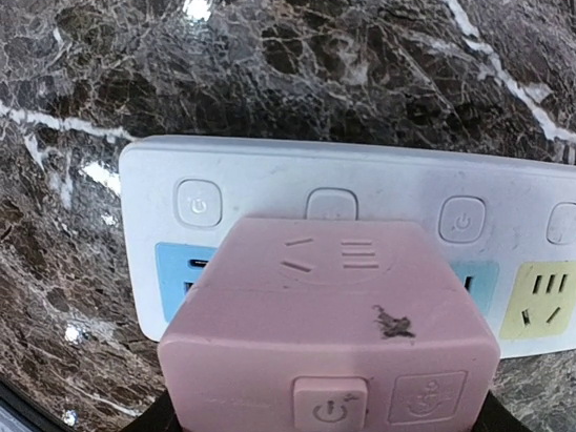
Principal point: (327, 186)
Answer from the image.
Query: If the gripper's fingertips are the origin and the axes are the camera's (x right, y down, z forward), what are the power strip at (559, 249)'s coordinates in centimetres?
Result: (8.1, -3.0, 1.4)
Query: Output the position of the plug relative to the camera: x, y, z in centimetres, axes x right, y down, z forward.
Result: (-0.2, 2.2, 5.4)
